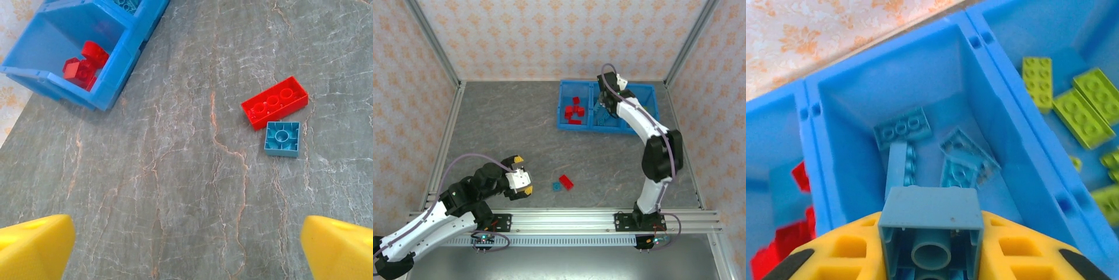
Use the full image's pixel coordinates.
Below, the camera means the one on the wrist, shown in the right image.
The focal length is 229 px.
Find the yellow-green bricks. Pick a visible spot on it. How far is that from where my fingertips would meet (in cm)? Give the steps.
Where the fingertips would meet: pixel (935, 223), depth ≈ 9.3 cm
Yellow-green bricks: pixel (1081, 114), depth ≈ 25.1 cm
Forward = object depth - fingertip depth = 25.1 - 9.3 = 15.8 cm
Right of the fingertips ≈ 16.2 cm
Down from the fingertips ≈ -6.2 cm
Total distance = sqrt(forward^2 + right^2 + down^2) = sqrt(15.8^2 + 16.2^2 + (-6.2)^2) = 23.5 cm
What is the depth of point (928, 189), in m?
0.082
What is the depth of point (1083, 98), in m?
0.252
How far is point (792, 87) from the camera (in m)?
0.197
